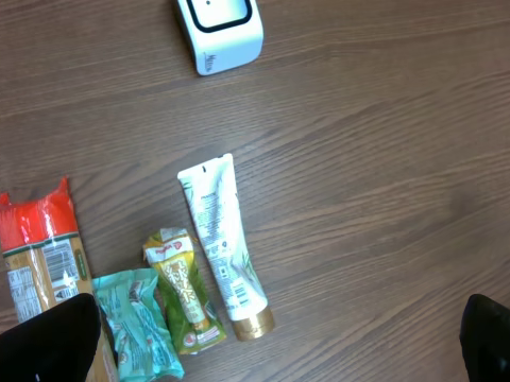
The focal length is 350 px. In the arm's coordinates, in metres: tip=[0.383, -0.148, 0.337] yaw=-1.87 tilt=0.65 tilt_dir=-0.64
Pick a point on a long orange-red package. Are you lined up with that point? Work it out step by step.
Long orange-red package: at (37, 264)
Going straight down, the gripper lands at: (205, 259)
Offset right in the picture ≈ -0.168 m
Offset up in the picture ≈ -0.005 m
Picture right, in the arm's axes = (cos(yaw), sin(yaw)) = (cos(-1.87), sin(-1.87)) = (-0.295, -0.956)
Picture up, in the arm's axes = (-sin(yaw), cos(yaw)) = (0.956, -0.295)
Move = offset right × picture right + offset up × picture up = -0.168 × (-0.295, -0.956) + (-0.005) × (0.956, -0.295) = (0.045, 0.162) m
Goal = tip + move = (0.383, -0.148) + (0.045, 0.162) = (0.428, 0.014) m
Length of the move = √(0.045² + 0.162²) = 0.168 m
Lined up (within 0.02 m)? 0.168 ≥ 0.02, so no
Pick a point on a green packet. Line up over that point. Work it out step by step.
Green packet: at (185, 306)
Going straight down, the gripper lands at: (205, 259)
Offset right in the picture ≈ -0.021 m
Offset up in the picture ≈ -0.047 m
Picture right, in the arm's axes = (cos(yaw), sin(yaw)) = (cos(-1.87), sin(-1.87)) = (-0.295, -0.956)
Picture up, in the arm's axes = (-sin(yaw), cos(yaw)) = (0.956, -0.295)
Move = offset right × picture right + offset up × picture up = -0.021 × (-0.295, -0.956) + (-0.047) × (0.956, -0.295) = (-0.039, 0.034) m
Goal = tip + move = (0.383, -0.148) + (-0.039, 0.034) = (0.344, -0.114) m
Length of the move = √((-0.039)² + 0.034²) = 0.052 m
Lined up before moving (within 0.02 m)? 0.052 ≥ 0.02, so no
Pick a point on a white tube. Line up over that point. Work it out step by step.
White tube: at (222, 243)
Going straight down, the gripper lands at: (205, 259)
Offset right in the picture ≈ 0.016 m
Offset up in the picture ≈ 0.019 m
Picture right, in the arm's axes = (cos(yaw), sin(yaw)) = (cos(-1.87), sin(-1.87)) = (-0.295, -0.956)
Picture up, in the arm's axes = (-sin(yaw), cos(yaw)) = (0.956, -0.295)
Move = offset right × picture right + offset up × picture up = 0.016 × (-0.295, -0.956) + 0.019 × (0.956, -0.295) = (0.013, -0.021) m
Goal = tip + move = (0.383, -0.148) + (0.013, -0.021) = (0.396, -0.169) m
Length of the move = √(0.013² + (-0.021)²) = 0.025 m
Lined up before moving (within 0.02 m)? 0.025 ≥ 0.02, so no
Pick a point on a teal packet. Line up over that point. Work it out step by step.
Teal packet: at (133, 339)
Going straight down, the gripper lands at: (205, 259)
Offset right in the picture ≈ -0.074 m
Offset up in the picture ≈ -0.085 m
Picture right, in the arm's axes = (cos(yaw), sin(yaw)) = (cos(-1.87), sin(-1.87)) = (-0.295, -0.956)
Picture up, in the arm's axes = (-sin(yaw), cos(yaw)) = (0.956, -0.295)
Move = offset right × picture right + offset up × picture up = -0.074 × (-0.295, -0.956) + (-0.085) × (0.956, -0.295) = (-0.059, 0.096) m
Goal = tip + move = (0.383, -0.148) + (-0.059, 0.096) = (0.324, -0.052) m
Length of the move = √((-0.059)² + 0.096²) = 0.113 m
Lined up before moving (within 0.02 m)? 0.113 ≥ 0.02, so no
